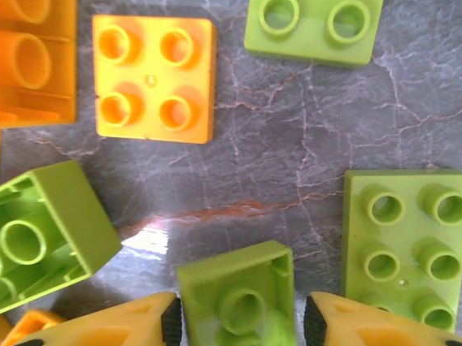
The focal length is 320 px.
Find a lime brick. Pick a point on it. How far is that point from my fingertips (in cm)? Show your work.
Where the fingertips would meet: pixel (242, 306), depth: about 9.3 cm
Lime brick: pixel (234, 291), depth: about 8.7 cm
Ahead = object depth - fingertip depth = 8.7 - 9.3 = -0.6 cm
Right of the fingertips: about -0.2 cm
Down from the fingertips: about -0.6 cm
Distance = sqrt(ahead^2 + right^2 + down^2) = sqrt((-0.6)^2 + (-0.2)^2 + (-0.6)^2) = 0.9 cm
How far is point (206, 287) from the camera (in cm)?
8.8
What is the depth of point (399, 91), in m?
0.087
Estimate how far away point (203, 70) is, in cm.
8.2
